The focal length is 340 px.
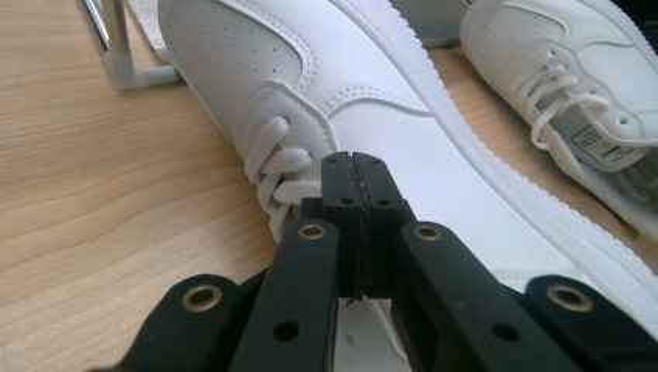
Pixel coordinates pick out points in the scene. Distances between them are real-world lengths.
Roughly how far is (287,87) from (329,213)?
76 mm

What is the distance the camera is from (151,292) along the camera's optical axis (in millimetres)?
153

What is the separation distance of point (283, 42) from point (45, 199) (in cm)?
13.5

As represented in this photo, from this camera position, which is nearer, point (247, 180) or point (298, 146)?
point (298, 146)

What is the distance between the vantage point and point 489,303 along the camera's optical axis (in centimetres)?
5.6

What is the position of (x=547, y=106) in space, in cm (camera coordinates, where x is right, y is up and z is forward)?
(19.3, 7.1, 29.6)

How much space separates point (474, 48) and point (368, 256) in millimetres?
330

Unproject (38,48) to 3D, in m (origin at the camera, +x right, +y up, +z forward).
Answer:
(-0.178, 0.084, 0.205)

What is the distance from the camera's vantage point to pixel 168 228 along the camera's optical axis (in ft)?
0.561

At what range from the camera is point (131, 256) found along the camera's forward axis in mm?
158

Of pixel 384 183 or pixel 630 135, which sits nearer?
pixel 384 183

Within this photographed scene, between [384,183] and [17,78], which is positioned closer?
[384,183]

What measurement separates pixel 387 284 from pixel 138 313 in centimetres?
11.8

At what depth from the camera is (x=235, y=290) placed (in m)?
0.063

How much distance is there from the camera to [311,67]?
14.6 cm

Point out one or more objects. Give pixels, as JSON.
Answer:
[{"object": "laces", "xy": [277, 166]}]

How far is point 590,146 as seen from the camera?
0.285 metres

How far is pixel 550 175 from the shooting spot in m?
0.307
